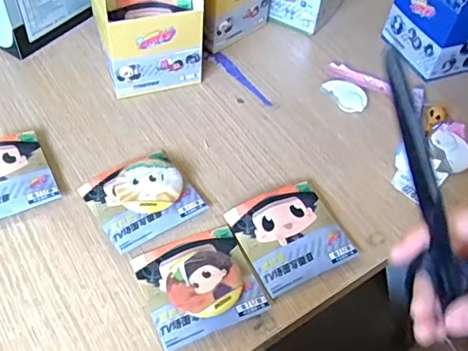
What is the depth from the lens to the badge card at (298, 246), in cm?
40.1
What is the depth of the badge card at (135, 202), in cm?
41.4
